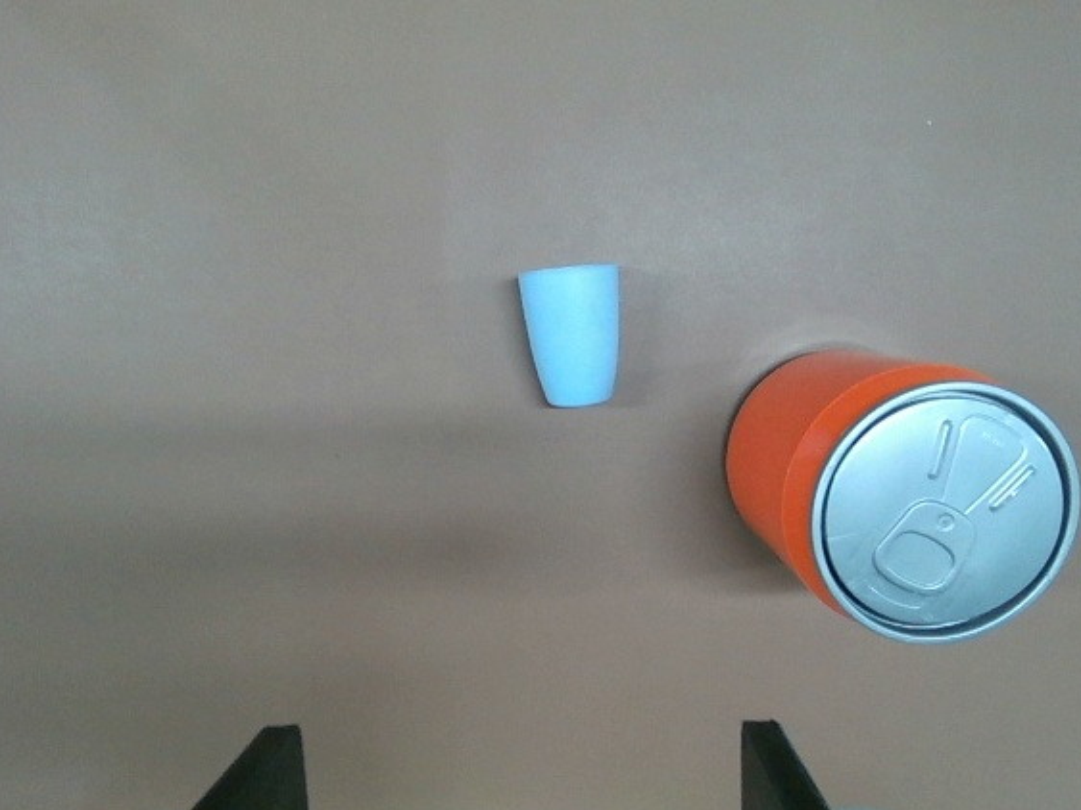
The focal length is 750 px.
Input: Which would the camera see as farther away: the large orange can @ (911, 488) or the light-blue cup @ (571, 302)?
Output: The light-blue cup is further away.
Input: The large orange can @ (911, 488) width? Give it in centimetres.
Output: Looks like 16.5 centimetres.
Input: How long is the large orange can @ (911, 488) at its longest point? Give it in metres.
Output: That's around 0.247 metres.
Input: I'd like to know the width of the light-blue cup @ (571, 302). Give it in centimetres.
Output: Close to 6.9 centimetres.
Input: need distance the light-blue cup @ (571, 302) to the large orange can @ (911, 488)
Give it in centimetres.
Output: approx 26.9 centimetres
